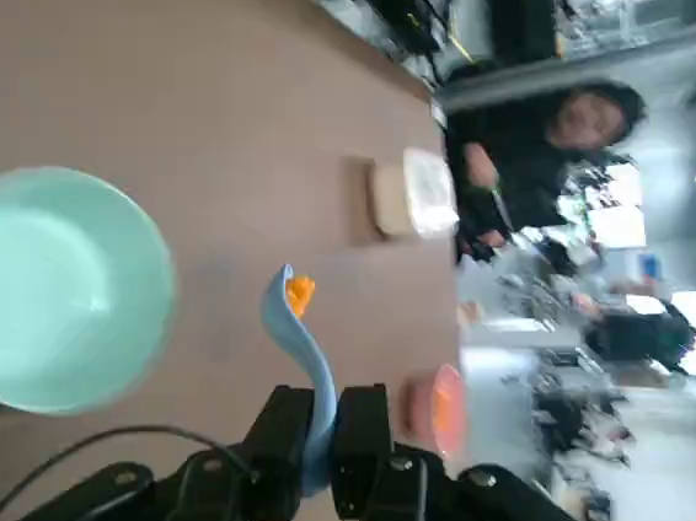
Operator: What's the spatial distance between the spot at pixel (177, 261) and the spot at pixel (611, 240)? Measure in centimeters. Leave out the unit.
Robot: 853.6
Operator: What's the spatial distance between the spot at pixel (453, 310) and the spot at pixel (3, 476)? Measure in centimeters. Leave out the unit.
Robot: 84.1
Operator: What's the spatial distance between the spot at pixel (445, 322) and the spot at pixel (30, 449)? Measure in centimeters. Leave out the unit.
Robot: 77.1
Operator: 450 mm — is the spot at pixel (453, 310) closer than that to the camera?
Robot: No
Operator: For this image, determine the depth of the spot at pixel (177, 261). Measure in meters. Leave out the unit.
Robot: 0.358
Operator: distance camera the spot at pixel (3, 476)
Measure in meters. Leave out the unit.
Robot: 0.246
